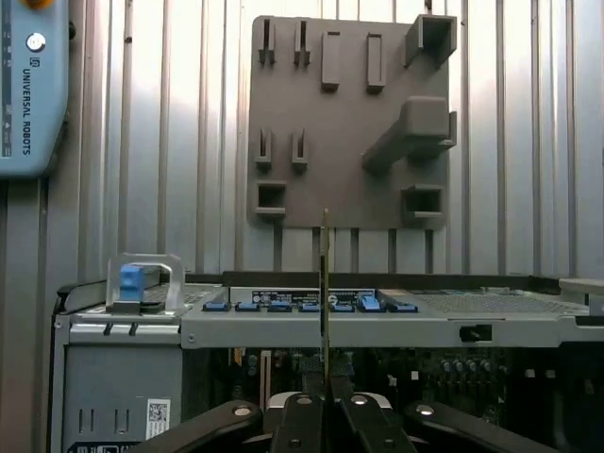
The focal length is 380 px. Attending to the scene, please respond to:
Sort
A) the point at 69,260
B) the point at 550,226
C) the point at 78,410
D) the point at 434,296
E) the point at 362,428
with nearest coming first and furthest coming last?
the point at 362,428 < the point at 78,410 < the point at 434,296 < the point at 69,260 < the point at 550,226

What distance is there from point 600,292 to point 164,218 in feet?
1.287

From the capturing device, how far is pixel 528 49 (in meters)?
0.407

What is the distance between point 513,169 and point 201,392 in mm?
377

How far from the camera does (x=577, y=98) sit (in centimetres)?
40.6

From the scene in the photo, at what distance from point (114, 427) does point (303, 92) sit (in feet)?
1.072

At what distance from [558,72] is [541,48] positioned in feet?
0.105

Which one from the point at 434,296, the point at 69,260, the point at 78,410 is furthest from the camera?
the point at 69,260

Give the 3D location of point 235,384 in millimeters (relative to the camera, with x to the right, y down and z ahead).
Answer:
(-62, 146, 356)

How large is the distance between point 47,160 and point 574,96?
21.57 inches

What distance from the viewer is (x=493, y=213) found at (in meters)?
0.396

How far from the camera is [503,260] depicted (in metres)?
0.395

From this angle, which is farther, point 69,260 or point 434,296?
point 69,260

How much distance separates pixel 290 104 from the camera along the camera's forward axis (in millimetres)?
384

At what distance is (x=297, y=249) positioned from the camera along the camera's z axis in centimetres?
38.6

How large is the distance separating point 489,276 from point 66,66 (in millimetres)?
458

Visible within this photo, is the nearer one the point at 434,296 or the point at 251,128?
the point at 434,296

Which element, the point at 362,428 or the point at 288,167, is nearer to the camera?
the point at 362,428

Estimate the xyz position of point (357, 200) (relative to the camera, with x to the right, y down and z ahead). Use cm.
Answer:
(5.8, -3.2, 38.5)

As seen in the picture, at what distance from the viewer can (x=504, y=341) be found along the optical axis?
0.221 m

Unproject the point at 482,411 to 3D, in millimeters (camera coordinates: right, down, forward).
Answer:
(181, 179, 368)

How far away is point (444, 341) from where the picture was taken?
21.9cm

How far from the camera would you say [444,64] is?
39.5cm
